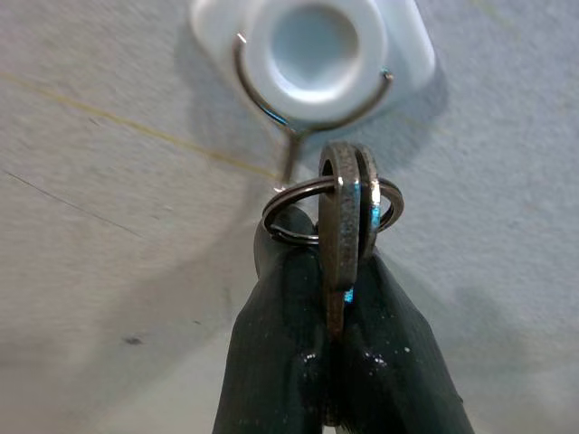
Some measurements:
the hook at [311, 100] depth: 89 mm.
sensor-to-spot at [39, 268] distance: 160 mm.
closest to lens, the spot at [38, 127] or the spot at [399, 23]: The spot at [399, 23].
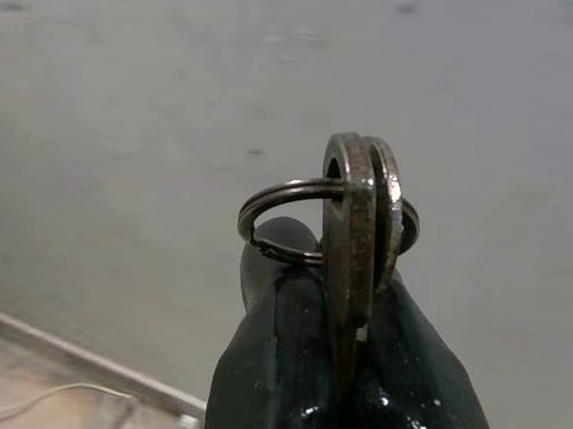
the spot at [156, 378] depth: 888 mm.
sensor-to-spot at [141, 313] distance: 822 mm.
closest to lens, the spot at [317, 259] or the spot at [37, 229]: The spot at [317, 259].
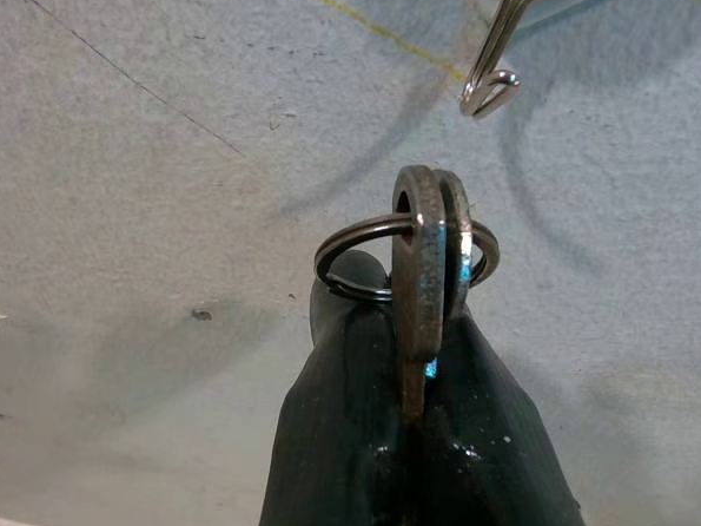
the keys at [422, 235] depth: 62 mm.
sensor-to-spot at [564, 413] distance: 191 mm.
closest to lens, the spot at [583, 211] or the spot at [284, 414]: The spot at [284, 414].
